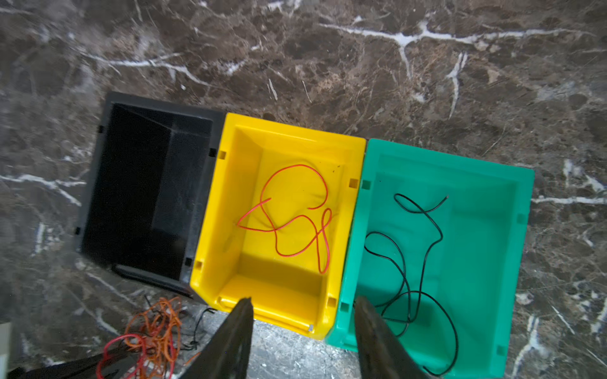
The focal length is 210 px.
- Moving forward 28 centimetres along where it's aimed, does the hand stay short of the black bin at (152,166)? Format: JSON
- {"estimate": false}
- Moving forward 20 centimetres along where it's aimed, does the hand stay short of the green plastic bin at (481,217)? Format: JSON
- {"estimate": false}
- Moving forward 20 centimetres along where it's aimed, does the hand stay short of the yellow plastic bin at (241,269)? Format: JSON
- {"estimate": false}
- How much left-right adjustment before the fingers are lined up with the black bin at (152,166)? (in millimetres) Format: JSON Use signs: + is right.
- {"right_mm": -175}
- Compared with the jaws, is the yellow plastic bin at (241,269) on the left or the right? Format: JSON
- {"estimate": "left"}
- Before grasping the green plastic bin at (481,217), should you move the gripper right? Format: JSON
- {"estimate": true}
